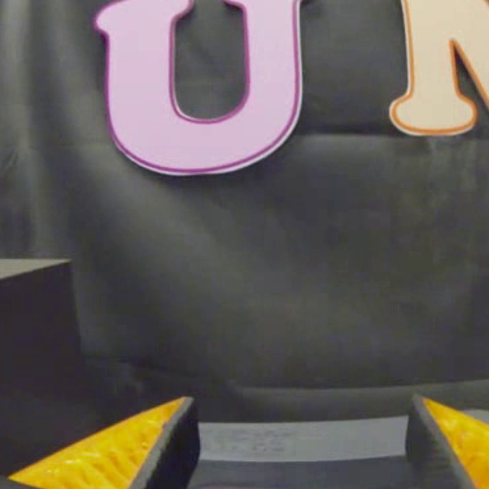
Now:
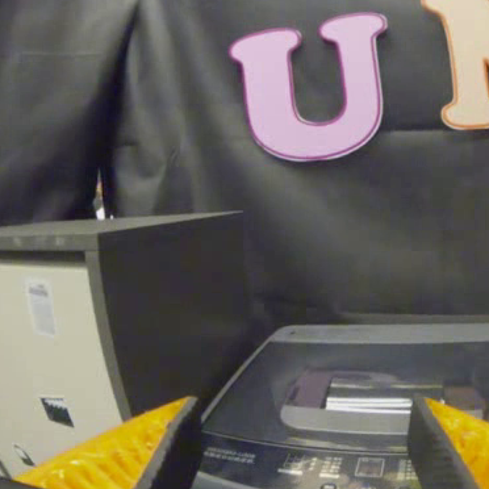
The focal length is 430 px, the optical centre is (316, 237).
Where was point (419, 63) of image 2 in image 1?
[360, 42]
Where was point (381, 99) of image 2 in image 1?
[301, 86]
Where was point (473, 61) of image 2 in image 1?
[437, 41]
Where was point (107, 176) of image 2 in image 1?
out of view
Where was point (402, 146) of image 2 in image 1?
[327, 157]
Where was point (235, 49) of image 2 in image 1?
[103, 16]
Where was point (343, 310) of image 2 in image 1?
[239, 383]
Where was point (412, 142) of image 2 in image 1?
[341, 152]
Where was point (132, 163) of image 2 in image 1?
out of view
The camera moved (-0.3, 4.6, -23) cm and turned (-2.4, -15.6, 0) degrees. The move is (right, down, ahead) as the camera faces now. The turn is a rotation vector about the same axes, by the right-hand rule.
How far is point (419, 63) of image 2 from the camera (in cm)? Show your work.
Same point in image 1: (360, 42)
Lens distortion: too large to triangulate
Estimated depth ~ 64.3 cm
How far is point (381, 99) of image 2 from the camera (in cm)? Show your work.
Same point in image 1: (301, 86)
Lens distortion: too large to triangulate
Estimated depth ~ 67.6 cm
